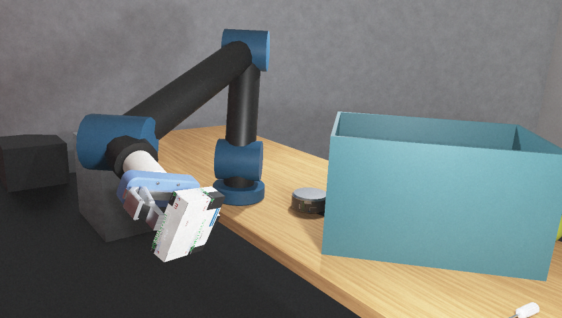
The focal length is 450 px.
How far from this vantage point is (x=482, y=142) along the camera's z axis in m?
0.958

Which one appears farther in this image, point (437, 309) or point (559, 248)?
point (559, 248)

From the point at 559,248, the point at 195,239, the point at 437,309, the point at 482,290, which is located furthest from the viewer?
the point at 559,248

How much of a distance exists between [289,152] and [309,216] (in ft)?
1.796

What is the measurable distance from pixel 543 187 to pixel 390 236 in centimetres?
25.4

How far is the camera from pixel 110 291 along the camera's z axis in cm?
189.7

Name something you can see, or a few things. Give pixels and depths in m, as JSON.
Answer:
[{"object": "can", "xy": [309, 200], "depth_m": 0.981}, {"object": "box", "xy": [187, 222], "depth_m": 0.570}, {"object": "screwdriver", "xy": [526, 311], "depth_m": 0.644}]

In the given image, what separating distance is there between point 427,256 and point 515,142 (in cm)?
34.5

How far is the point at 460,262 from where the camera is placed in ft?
2.533

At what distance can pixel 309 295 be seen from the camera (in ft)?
6.337

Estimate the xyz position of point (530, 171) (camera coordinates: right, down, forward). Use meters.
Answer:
(0.398, 0.021, 0.713)

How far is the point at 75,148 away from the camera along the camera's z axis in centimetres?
254.8

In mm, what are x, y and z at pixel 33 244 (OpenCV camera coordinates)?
(-1249, 433, 2260)

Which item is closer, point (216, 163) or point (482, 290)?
point (482, 290)

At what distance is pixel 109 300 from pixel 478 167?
1611mm

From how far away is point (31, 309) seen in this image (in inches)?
69.08

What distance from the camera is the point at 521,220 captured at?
73.6cm

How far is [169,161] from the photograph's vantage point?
132.7 centimetres
